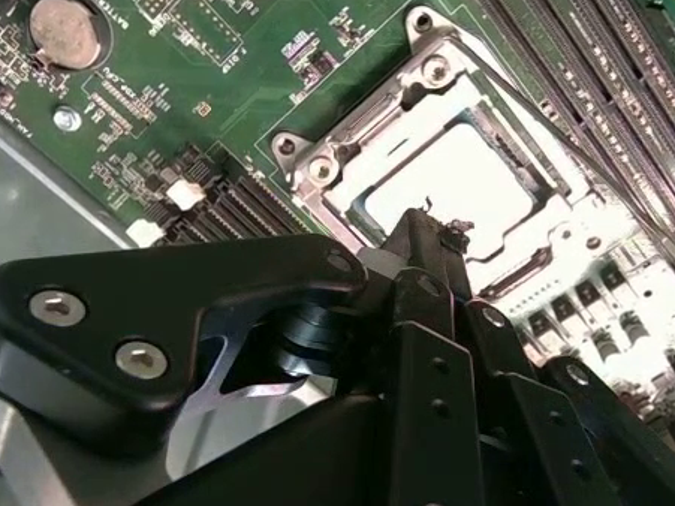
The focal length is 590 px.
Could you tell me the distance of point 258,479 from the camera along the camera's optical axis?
0.068 metres

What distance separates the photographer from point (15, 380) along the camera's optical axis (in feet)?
0.234

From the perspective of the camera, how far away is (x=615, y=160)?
7.19 inches

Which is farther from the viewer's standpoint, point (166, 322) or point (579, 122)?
point (579, 122)

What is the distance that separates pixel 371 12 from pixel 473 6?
29 millimetres

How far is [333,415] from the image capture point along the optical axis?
82mm

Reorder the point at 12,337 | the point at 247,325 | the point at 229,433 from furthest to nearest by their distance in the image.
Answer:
the point at 229,433 → the point at 247,325 → the point at 12,337

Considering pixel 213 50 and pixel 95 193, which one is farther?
pixel 95 193

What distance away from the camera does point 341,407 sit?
84 millimetres

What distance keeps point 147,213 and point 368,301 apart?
4.11 inches

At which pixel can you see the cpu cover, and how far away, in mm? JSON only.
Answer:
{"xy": [349, 150], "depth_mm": 186}

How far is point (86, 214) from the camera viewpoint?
203 mm

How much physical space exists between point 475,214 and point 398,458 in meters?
0.132

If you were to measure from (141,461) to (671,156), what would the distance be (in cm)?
17.8

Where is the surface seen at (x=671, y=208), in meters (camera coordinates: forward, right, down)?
(0.189, 0.110, -0.015)

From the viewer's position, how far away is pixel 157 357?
0.076 m

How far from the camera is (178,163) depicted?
198mm

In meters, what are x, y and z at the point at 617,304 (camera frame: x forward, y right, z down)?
(0.207, 0.101, 0.019)
